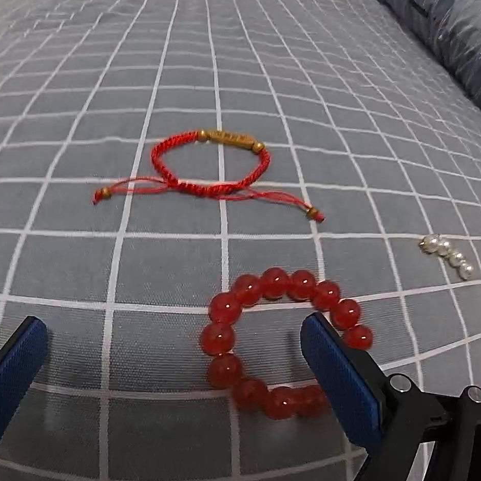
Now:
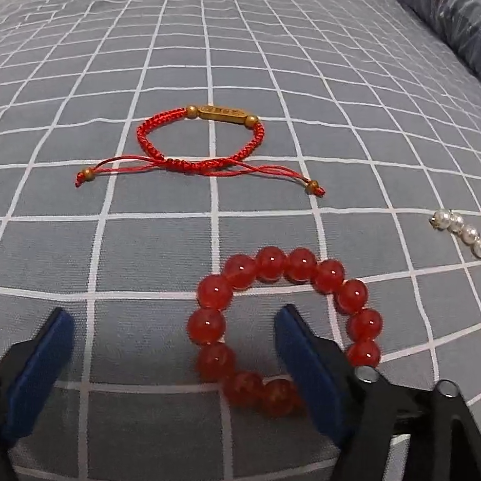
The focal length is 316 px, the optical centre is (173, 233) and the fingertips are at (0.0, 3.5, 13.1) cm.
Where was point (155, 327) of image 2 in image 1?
[170, 338]
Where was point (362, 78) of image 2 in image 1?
[361, 104]
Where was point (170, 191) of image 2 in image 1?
[183, 213]
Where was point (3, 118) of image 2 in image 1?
[16, 129]
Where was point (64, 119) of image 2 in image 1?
[78, 135]
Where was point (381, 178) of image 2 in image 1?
[375, 204]
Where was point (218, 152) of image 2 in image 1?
[227, 177]
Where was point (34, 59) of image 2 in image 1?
[44, 69]
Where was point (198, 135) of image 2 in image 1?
[208, 158]
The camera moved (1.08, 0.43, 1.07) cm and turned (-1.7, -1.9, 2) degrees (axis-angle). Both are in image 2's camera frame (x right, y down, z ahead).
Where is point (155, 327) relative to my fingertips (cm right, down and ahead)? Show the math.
Same point in image 1: (170, 338)
Lens distortion: small
Corrected for the turn = (170, 338) rotated by (1.7, 1.9, -2) degrees = (184, 328)
Parallax in x = 184 - 155 = 29 px
Pixels from centre = 184 - 173 = 11 px
Depth = (focal length * move right - pixels from centre * move ahead) / parallax = (316 * 1.08 - 11 * 1.07) / 29 = (341.28 - 11.77) / 29 = 329.51 / 29 = 11.4 cm
Right of the camera ~ -0.7 cm
Down from the camera ~ 3.5 cm
From the fingertips = (right, down, depth) - fingertips = (-0.7, 3.5, 11.4) - (0.0, 3.5, 13.1) = (-0.7, 0.0, -1.7) cm
Between the fingers? yes
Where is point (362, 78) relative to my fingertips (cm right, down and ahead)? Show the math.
Same point in image 1: (361, 104)
Lens distortion: too large to triangulate
Depth ~ 22.9 cm
Right of the camera ~ 17.5 cm
Down from the camera ~ -14.5 cm
From the fingertips = (right, down, depth) - fingertips = (17.5, -14.5, 22.9) - (0.0, 3.5, 13.1) = (17.5, -18.0, 9.8) cm
Between the fingers? no
